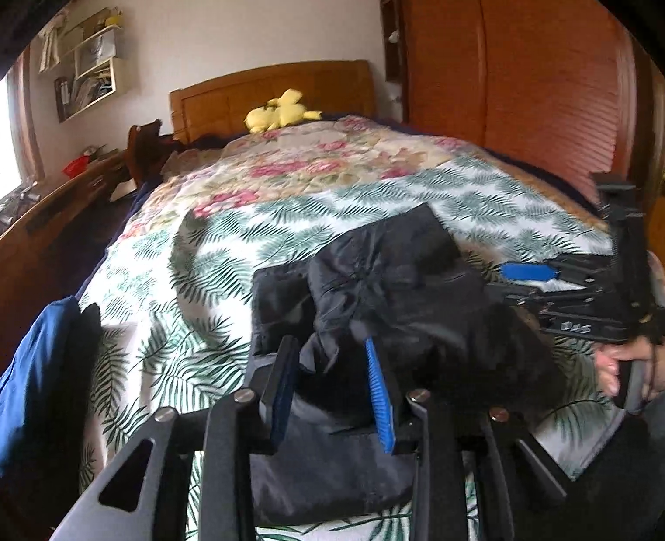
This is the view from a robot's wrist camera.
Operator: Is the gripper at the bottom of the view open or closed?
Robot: Open.
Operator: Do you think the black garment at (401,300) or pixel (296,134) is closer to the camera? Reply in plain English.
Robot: It looks like the black garment at (401,300) is nearer.
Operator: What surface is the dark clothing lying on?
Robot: It's on a bed with a white and green leaf-print cover.
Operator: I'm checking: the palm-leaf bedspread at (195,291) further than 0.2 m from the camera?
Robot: Yep
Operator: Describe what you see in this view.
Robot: A bedroom with a wooden-headboard bed, a leaf-print cover and a yellow plush toy near the headboard. A dark, crumpled garment lies on the bed in front of black gripper jaws with blue pads. Another gripper, with a person's hand on it, comes in from the right, and there are shelves and a wooden desk or dresser on the left.
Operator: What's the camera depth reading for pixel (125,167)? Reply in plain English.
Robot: 1.364 m or so.
